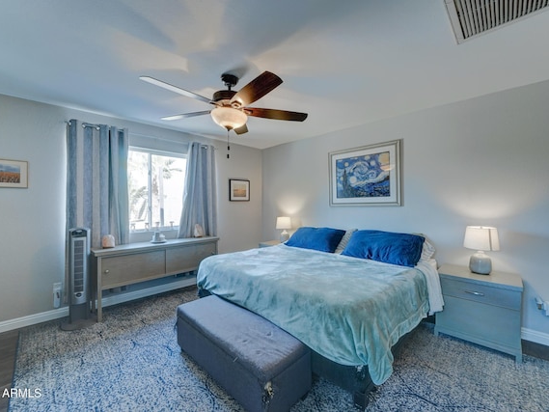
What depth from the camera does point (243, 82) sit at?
2.30 meters

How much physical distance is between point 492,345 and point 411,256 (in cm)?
97

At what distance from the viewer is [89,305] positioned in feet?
9.61

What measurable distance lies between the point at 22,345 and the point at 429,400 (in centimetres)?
354

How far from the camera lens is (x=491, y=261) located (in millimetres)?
2413

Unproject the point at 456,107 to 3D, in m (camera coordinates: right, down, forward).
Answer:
(2.08, -1.12, 2.70)

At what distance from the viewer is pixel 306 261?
9.06 feet

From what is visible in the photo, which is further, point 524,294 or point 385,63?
point 524,294

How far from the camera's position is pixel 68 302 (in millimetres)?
2979

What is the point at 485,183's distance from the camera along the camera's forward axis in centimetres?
253

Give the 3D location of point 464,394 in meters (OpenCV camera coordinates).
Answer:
(1.35, 1.33, 1.68)

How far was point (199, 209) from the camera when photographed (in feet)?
13.4

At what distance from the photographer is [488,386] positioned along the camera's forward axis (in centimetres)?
174

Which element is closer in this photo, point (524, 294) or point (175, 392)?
point (175, 392)

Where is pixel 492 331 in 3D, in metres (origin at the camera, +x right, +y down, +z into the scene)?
(1.96, 1.13, 2.12)

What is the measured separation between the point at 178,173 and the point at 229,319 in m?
2.79

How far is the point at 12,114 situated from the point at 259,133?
9.49 feet

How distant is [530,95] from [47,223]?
532 cm

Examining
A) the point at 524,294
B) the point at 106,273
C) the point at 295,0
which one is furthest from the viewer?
the point at 106,273

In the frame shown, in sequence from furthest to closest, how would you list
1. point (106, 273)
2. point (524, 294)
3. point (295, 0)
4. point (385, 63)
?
point (106, 273), point (524, 294), point (385, 63), point (295, 0)

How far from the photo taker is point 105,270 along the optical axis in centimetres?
290

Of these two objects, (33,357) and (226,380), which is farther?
(33,357)

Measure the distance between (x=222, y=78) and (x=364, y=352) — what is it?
7.76ft
